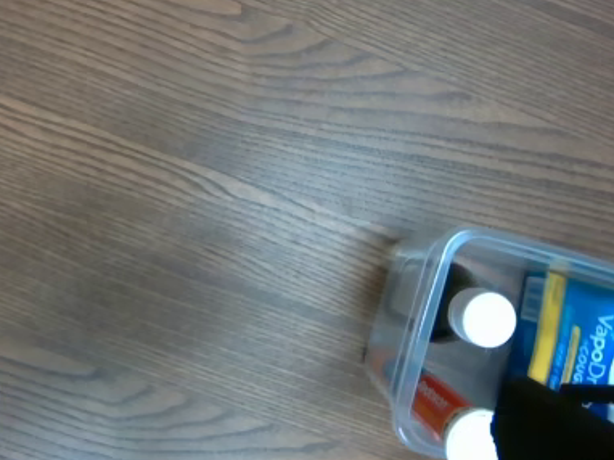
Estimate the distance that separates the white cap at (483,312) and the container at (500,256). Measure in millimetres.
141

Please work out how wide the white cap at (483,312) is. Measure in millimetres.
34

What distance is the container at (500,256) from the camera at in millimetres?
398

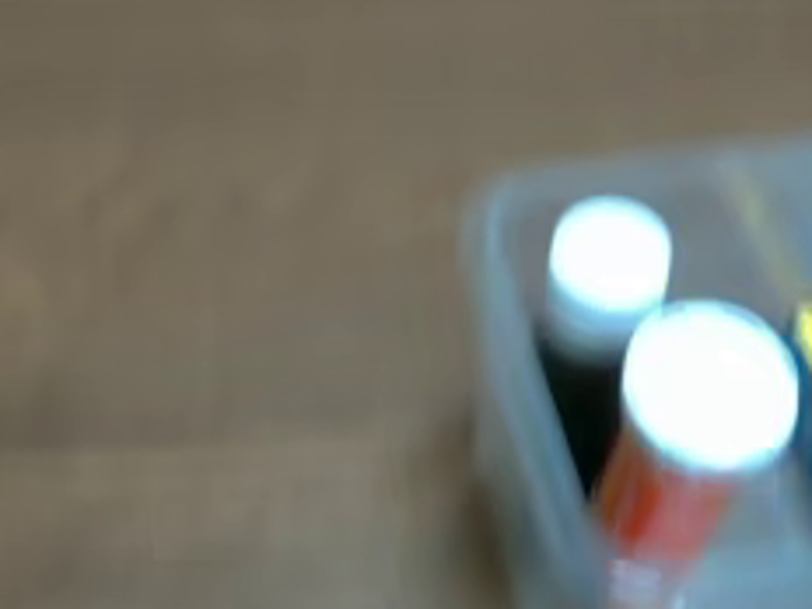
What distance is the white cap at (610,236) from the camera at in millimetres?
272

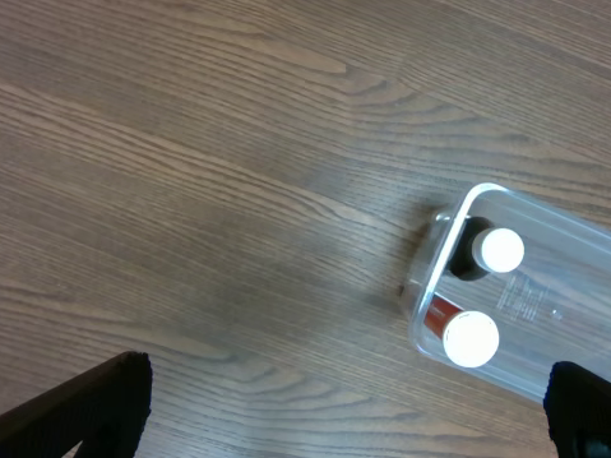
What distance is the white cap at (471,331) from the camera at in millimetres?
247

